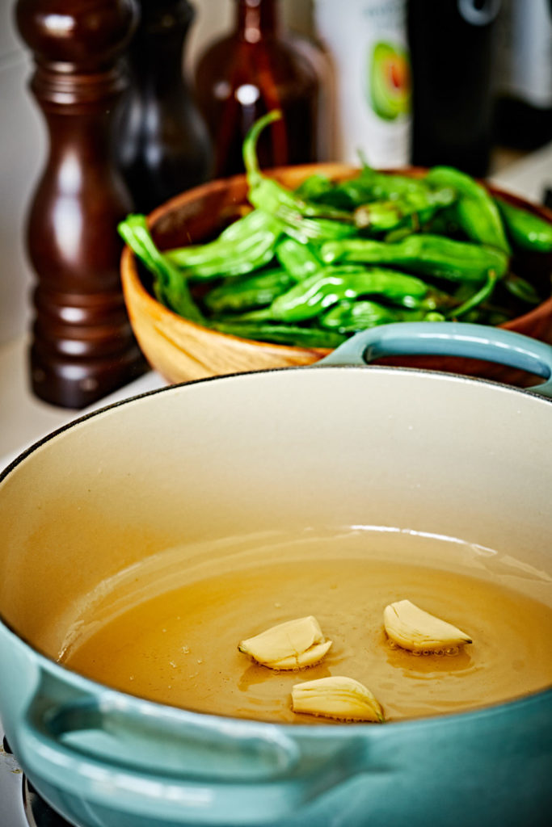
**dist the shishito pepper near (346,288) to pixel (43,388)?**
19.6 cm

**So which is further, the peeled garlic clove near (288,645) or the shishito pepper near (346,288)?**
the shishito pepper

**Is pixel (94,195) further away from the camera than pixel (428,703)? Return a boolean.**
true

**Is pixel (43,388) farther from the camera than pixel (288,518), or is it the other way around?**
pixel (43,388)

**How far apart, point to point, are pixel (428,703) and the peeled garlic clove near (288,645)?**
5.0 cm

